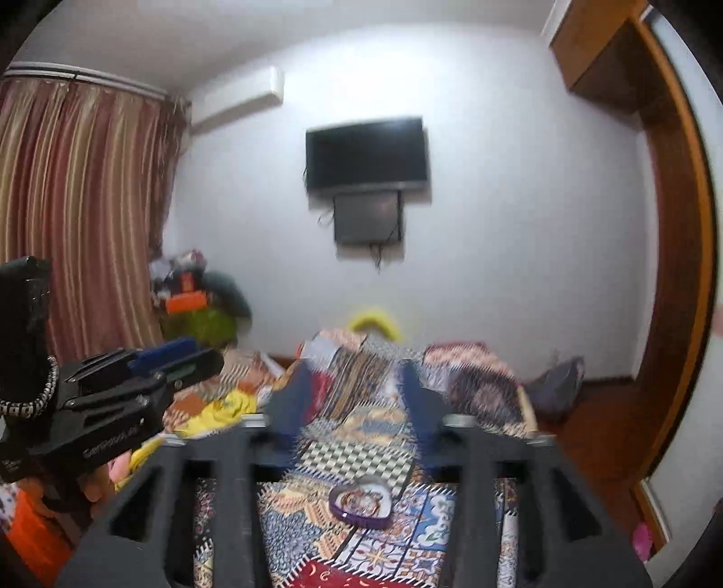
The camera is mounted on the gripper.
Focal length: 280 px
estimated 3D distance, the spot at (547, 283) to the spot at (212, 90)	2.96 m
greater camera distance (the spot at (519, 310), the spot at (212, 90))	the spot at (212, 90)
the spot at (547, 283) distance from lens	1.38 m
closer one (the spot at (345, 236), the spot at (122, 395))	the spot at (122, 395)
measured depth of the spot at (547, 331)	1.43 m
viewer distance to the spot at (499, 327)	1.52 m
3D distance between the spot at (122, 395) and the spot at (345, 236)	1.57 m
